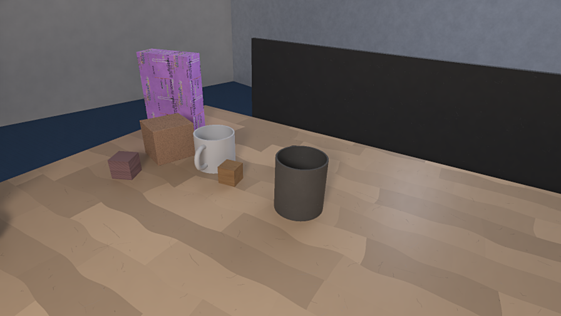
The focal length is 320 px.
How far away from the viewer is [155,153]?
2.279 ft

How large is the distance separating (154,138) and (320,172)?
14.76 inches

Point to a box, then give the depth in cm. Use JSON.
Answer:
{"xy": [172, 84], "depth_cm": 80.1}

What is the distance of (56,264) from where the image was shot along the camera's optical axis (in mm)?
449

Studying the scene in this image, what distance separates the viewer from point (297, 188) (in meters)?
0.520

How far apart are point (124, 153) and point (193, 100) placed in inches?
9.20

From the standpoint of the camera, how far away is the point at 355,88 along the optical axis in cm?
109.3

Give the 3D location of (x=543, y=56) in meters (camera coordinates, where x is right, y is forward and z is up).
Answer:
(1.849, 2.219, 0.710)

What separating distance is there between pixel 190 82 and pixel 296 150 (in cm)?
36.9

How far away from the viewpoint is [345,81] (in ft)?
3.614

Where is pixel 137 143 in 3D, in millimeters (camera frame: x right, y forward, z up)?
(-362, 799, 36)

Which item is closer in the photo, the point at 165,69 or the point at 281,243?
the point at 281,243

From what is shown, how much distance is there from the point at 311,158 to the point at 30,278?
45.5cm

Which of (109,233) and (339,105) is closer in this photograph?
(109,233)

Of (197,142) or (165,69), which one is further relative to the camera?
(165,69)

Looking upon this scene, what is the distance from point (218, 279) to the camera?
1.426 ft

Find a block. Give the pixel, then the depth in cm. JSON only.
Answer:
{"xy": [230, 172], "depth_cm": 62.7}

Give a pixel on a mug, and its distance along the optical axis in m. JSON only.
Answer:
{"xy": [300, 184], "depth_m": 0.516}

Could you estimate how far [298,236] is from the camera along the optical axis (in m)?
0.517

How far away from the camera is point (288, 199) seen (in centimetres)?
53.6
